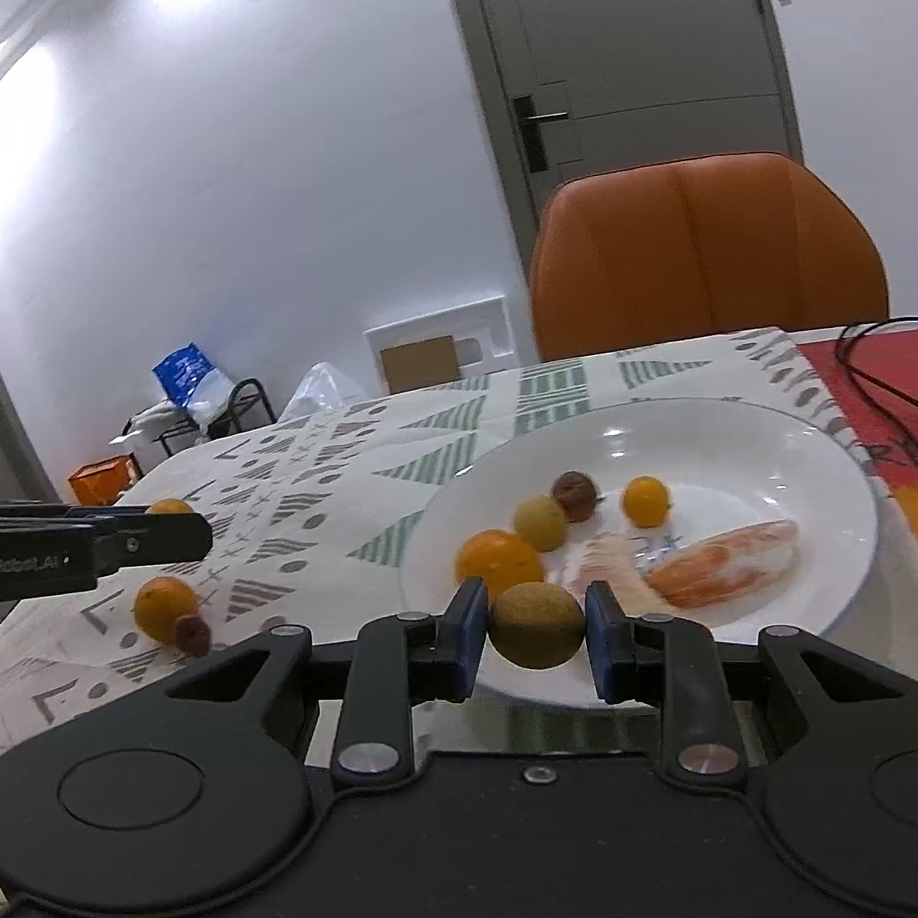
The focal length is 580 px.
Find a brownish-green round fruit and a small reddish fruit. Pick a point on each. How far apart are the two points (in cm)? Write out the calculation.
Brownish-green round fruit: pixel (537, 624), depth ≈ 11.9 cm
Small reddish fruit: pixel (194, 633), depth ≈ 26.4 cm
Offset across the image ≈ 19.8 cm
Depth offset = 26.4 - 11.9 = 14.5 cm
Total distance = sqrt(offset across the image^2 + depth offset^2) = sqrt(19.8^2 + 14.5^2) = 24.5 cm
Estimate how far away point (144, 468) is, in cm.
189.6
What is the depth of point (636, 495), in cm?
27.3
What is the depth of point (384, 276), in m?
1.67
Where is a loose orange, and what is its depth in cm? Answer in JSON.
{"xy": [165, 606], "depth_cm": 27.2}
